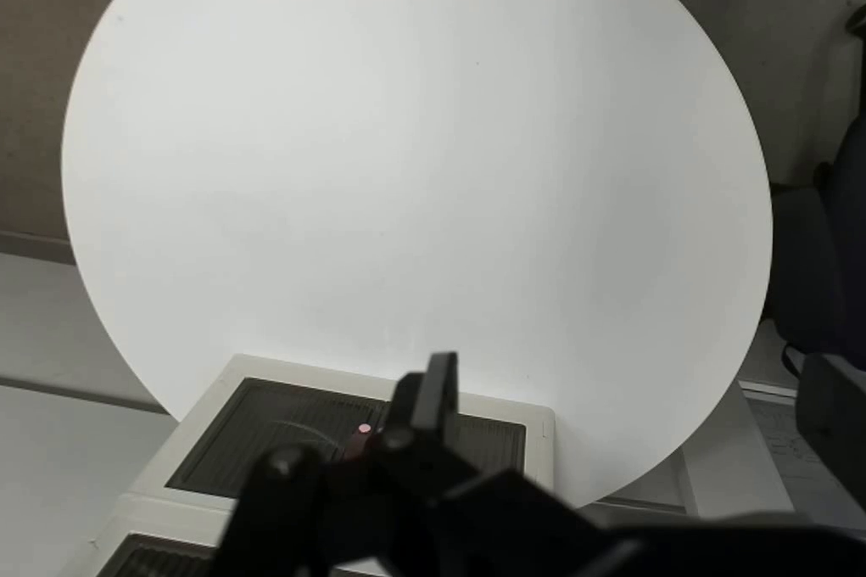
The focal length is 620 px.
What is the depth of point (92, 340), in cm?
126.9
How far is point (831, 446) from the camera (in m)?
0.144
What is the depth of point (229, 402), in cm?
82.3
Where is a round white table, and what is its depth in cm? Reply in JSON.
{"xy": [424, 195], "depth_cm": 76.7}
